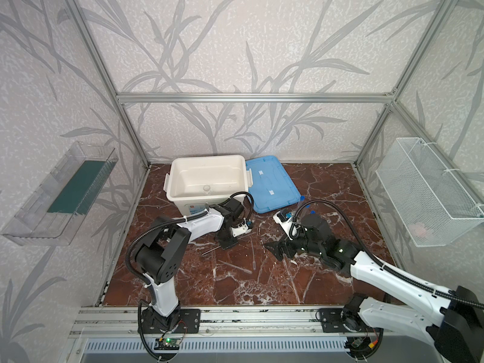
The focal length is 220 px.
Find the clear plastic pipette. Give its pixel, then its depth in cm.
(254, 265), 87.4 cm
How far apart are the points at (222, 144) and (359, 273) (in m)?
0.872
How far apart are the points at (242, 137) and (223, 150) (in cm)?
13.9
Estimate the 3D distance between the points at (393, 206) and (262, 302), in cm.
59.3
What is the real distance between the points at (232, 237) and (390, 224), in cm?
74.8
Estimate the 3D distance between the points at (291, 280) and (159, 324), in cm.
47.3
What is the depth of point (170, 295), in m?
0.605
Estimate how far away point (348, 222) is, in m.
0.612
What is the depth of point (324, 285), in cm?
83.0
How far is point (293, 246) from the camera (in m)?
0.691
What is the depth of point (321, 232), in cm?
58.7
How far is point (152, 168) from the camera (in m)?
1.227
